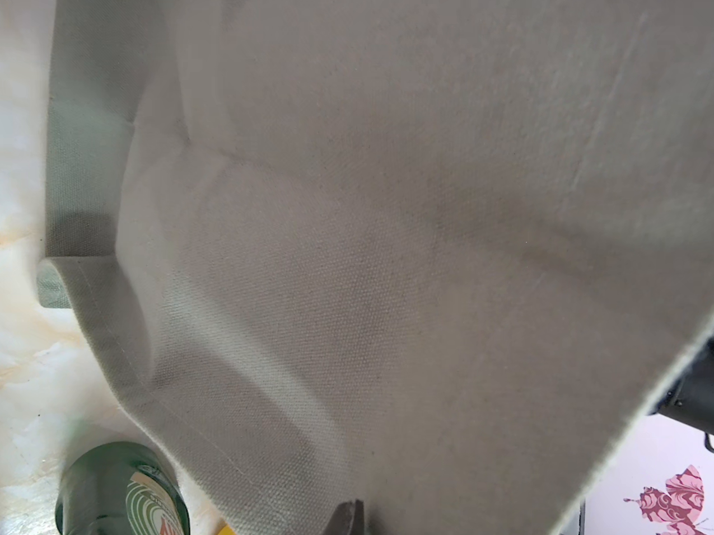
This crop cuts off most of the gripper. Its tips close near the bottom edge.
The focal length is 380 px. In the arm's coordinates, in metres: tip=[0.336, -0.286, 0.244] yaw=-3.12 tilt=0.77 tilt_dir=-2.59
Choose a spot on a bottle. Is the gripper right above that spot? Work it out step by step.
Bottle: pixel (121, 511)
Where the gripper would land: (191, 360)
Error right in the image ≈ -0.050 m
Error up in the image ≈ -0.048 m
Image right, in the arm's axes = (cos(yaw), sin(yaw)) = (cos(-3.12), sin(-3.12)) = (-1.000, -0.022)
Image up, in the arm's axes = (-sin(yaw), cos(yaw)) = (0.022, -1.000)
Move = error right · image right + error up · image up = -0.050 · (-1.000, -0.022) + (-0.048) · (0.022, -1.000) = (0.049, 0.049) m
Goal = tip + move = (0.336, -0.286) + (0.049, 0.049) = (0.385, -0.237) m
Length of the move = √(0.049² + 0.049²) = 0.069 m
Lined up (within 0.02 m)? 0.069 ≥ 0.02, so no
